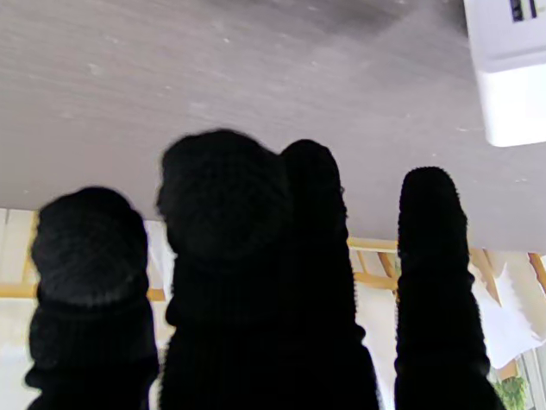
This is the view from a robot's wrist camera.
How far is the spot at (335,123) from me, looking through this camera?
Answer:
209 mm
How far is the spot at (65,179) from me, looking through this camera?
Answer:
294 mm
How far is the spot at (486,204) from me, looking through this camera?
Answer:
374 mm
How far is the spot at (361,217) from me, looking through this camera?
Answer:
413 mm
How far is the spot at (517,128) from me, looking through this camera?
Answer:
117 mm
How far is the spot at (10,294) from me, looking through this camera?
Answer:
377 mm
